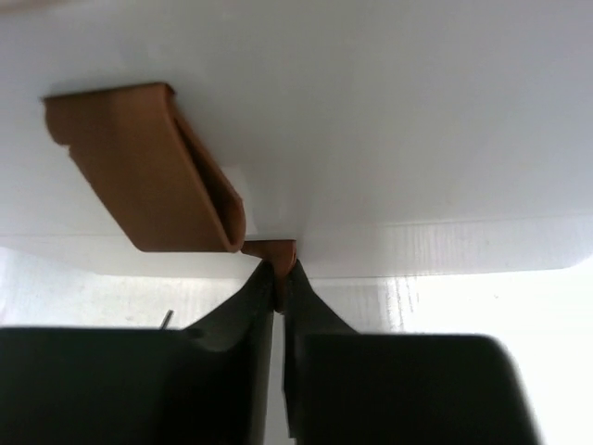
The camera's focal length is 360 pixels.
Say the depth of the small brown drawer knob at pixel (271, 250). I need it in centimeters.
12.5

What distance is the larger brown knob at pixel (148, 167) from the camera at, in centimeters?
5.7

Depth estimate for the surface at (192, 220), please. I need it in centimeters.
6.5

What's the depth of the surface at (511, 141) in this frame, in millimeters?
65

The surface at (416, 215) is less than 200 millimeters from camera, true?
Yes

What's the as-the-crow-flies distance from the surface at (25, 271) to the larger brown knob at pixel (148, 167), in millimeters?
209

